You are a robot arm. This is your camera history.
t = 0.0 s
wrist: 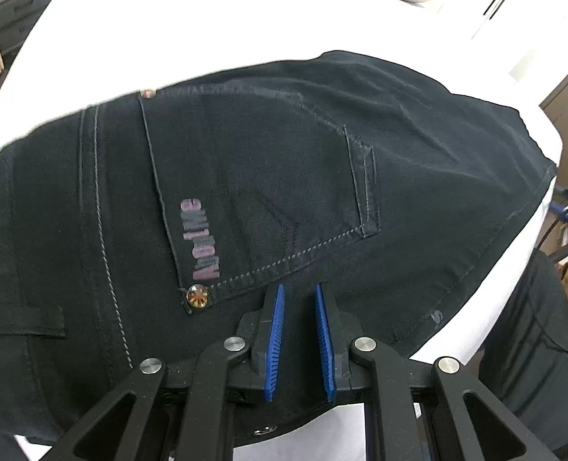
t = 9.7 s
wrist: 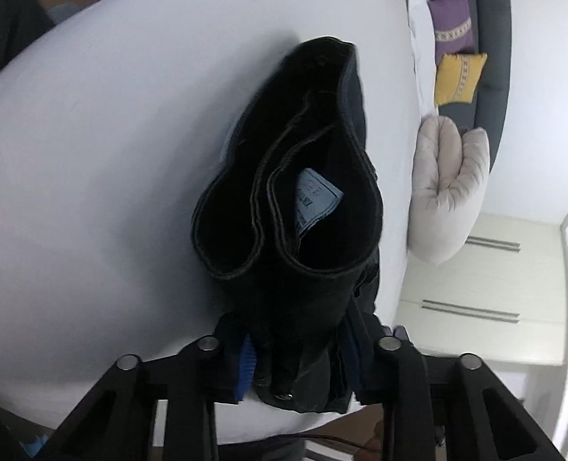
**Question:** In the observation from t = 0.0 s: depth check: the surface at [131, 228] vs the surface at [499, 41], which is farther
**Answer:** The surface at [499, 41]

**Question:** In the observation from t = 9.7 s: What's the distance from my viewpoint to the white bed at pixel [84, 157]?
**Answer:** 6.2 cm

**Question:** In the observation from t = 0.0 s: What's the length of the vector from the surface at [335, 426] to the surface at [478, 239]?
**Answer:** 17.3 cm

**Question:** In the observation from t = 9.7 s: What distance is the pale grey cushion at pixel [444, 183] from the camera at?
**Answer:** 125.4 cm

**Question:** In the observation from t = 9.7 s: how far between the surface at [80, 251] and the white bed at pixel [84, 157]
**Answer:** 2.8 cm

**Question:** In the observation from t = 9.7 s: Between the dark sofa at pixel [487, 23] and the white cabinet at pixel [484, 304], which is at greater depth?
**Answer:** The white cabinet

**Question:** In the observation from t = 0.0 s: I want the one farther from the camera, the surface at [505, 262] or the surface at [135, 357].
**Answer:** The surface at [505, 262]

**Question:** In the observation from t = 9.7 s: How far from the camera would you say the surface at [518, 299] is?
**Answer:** 202.4 cm

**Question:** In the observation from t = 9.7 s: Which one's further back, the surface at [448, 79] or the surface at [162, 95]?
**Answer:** The surface at [448, 79]

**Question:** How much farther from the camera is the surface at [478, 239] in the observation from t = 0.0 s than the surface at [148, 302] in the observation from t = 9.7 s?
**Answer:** 8.7 cm

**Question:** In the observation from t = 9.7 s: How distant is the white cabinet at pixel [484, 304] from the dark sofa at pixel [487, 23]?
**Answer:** 255.5 cm

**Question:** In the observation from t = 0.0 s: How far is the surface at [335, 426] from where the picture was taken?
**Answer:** 11.6 cm

